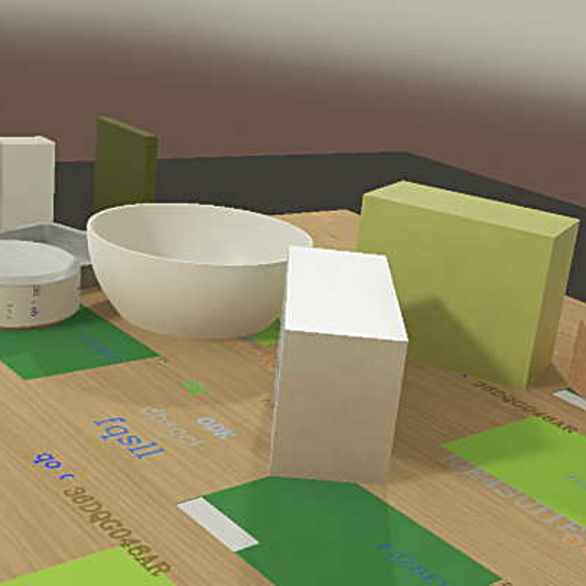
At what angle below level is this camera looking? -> 18 deg
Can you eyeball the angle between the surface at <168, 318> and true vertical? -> 30 deg
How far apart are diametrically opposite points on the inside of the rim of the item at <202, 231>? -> 14.3 cm
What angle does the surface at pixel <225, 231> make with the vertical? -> 11 deg
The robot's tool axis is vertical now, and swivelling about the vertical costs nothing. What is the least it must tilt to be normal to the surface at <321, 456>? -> 90 deg
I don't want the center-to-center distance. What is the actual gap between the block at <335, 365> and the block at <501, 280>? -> 4.1 cm
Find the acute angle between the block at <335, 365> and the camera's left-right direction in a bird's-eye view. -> 89 deg
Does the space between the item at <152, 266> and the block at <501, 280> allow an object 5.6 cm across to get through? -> Nope
